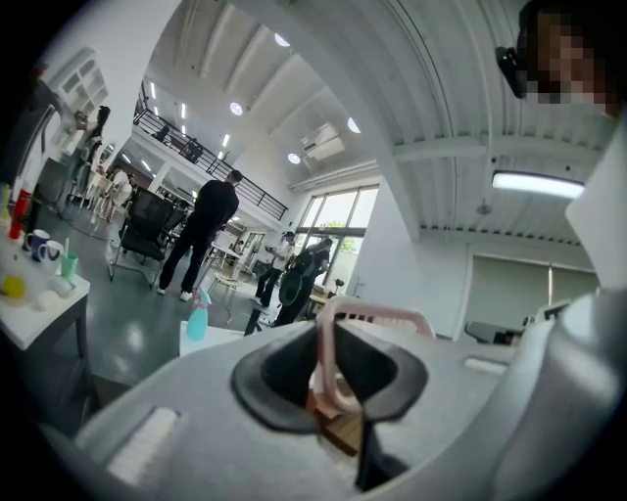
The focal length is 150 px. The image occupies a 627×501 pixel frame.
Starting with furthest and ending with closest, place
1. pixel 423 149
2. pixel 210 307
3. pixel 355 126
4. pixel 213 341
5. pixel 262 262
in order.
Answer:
pixel 262 262, pixel 355 126, pixel 210 307, pixel 423 149, pixel 213 341

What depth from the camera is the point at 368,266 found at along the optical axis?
10.563 feet

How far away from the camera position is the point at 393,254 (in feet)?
9.721

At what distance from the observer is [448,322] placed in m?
1.832

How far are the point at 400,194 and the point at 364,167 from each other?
3.047 m

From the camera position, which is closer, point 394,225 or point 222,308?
point 222,308

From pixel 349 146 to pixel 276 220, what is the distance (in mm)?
4201

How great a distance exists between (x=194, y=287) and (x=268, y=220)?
4701 millimetres

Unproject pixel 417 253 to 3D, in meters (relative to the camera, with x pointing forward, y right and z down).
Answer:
(2.631, 1.939, 0.136)

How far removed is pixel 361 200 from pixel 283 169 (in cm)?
411.6

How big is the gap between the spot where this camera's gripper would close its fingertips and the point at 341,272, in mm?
3944

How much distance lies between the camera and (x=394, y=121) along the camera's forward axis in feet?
3.750

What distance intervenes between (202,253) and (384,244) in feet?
10.845

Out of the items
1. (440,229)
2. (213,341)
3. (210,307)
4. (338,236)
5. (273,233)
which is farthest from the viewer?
(273,233)

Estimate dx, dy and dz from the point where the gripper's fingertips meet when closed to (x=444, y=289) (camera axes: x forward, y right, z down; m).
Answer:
(1.974, 2.156, 0.684)

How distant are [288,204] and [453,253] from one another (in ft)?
21.341

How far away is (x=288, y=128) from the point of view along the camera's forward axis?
483.4cm

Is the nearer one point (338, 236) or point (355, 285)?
point (355, 285)

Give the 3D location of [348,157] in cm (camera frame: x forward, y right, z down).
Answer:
(512.5, 107.6, -347.9)

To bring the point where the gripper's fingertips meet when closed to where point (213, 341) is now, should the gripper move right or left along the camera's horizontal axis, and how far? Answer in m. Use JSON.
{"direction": "left", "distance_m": 0.462}

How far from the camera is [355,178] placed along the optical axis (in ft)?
15.327

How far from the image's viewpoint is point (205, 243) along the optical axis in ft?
4.578

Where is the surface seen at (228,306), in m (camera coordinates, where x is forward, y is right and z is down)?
(1.850, -1.321, 0.865)

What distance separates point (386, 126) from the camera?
117.1 cm

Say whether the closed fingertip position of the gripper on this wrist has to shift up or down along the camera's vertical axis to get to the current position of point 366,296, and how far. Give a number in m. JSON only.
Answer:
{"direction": "down", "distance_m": 0.980}

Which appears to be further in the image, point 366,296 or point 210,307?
point 366,296

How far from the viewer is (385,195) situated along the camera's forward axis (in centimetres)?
371.1
